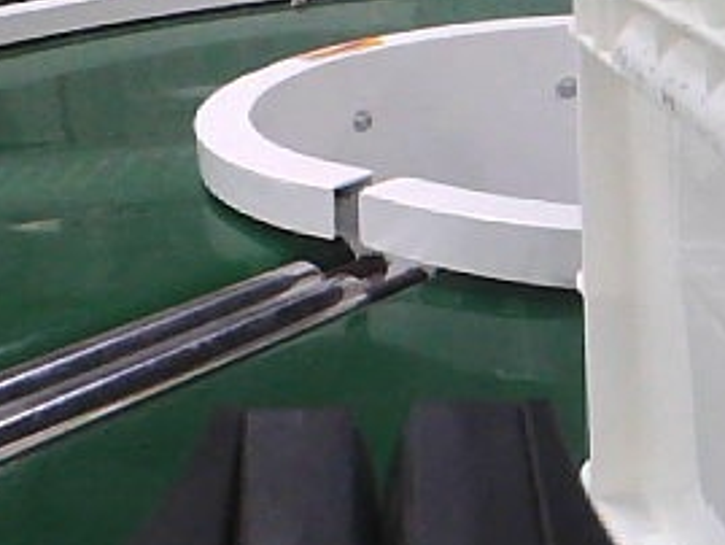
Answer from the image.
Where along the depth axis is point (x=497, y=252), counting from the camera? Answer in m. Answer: 0.665 m.
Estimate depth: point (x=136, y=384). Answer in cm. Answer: About 61.5 cm.
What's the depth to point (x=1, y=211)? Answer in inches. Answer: The depth is 34.5 in.
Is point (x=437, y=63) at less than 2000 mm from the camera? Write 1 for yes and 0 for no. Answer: 1
